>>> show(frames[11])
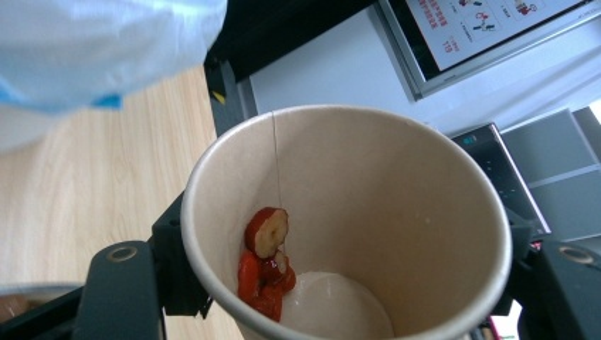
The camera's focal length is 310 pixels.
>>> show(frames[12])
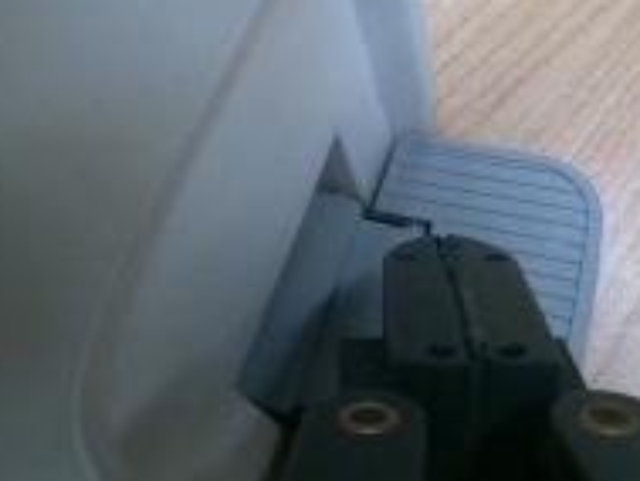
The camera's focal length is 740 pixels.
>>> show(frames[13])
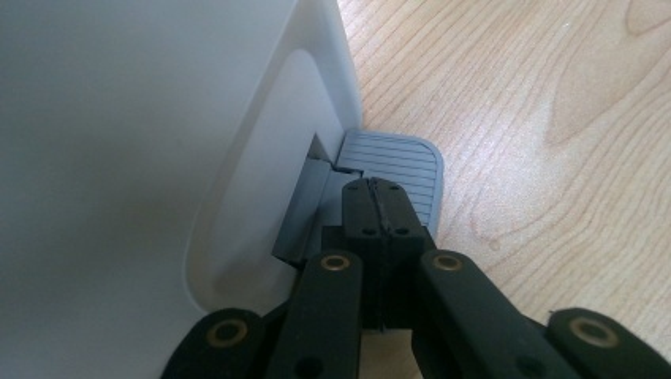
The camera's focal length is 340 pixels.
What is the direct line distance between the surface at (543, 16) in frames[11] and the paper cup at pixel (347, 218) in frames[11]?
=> 152.4 centimeters
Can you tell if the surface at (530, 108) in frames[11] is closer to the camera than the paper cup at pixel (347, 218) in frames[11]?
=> no
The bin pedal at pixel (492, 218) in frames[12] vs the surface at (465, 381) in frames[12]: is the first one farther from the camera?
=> yes
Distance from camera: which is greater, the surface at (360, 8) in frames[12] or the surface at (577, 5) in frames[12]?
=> The surface at (577, 5) in frames[12] is further.
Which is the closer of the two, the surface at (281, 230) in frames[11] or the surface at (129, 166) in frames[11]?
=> The surface at (281, 230) in frames[11] is nearer the lens.
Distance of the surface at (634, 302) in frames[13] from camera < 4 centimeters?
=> no
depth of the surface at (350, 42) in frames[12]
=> Looks like 10.5 centimeters.
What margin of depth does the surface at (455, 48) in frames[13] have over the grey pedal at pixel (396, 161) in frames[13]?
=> Depth difference is 2.0 centimeters.
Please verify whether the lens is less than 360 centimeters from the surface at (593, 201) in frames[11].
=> yes
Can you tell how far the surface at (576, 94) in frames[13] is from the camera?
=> 12.5 centimeters from the camera.
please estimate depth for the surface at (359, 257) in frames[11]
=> About 13.6 centimeters from the camera.
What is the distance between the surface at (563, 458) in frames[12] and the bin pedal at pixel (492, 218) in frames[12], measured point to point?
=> 6.4 centimeters or so.
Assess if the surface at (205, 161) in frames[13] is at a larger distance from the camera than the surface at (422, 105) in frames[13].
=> no
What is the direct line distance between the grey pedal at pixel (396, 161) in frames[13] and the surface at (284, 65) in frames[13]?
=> That's roughly 5.9 centimeters.
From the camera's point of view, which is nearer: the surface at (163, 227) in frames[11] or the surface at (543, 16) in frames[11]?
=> It's the surface at (163, 227) in frames[11].
